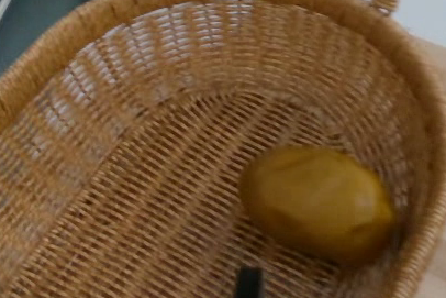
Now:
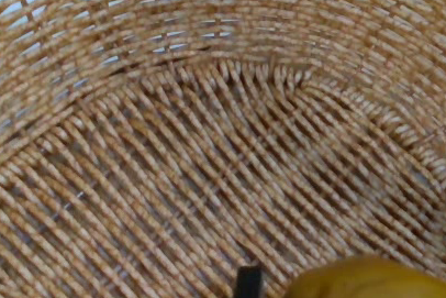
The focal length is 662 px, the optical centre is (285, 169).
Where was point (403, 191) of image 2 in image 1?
[300, 129]
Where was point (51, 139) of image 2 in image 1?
[115, 154]
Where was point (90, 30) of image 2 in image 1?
[119, 98]
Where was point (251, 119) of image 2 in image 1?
[212, 117]
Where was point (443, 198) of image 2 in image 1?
[322, 126]
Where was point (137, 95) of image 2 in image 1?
[152, 123]
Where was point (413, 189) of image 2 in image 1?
[305, 127]
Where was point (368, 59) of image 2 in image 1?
[266, 70]
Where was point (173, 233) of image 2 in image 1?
[186, 182]
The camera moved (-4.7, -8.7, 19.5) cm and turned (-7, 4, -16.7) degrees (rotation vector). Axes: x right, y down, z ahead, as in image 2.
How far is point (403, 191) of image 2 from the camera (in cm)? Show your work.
In image 1: (300, 129)
Lens distortion: small
With the camera's turn undone = (300, 129) rotated by (7, -4, 16.7) degrees = (277, 47)
Disparity in y = 47 - 191 = -144 px
Pixels from centre = 47 - 169 = -122 px
Depth = (focal length · move down - pixels from centre · move ahead) / disparity = (662 · (-8.7) - (-122) · 19.5) / (-144) = (-5759.4 - (-2379)) / (-144) = -3380.4 / (-144) = 23.5 cm
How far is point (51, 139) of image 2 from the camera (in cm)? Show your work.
In image 1: (115, 154)
Lens distortion: small
With the camera's turn undone = (115, 154) rotated by (7, -4, 16.7) degrees = (86, 15)
Disparity in y = 15 - 139 = -124 px
Pixels from centre = 15 - 169 = -154 px
Depth = (focal length · move down - pixels from centre · move ahead) / disparity = (662 · (-8.7) - (-154) · 19.5) / (-124) = (-5759.4 - (-3003)) / (-124) = -2756.4 / (-124) = 22.2 cm
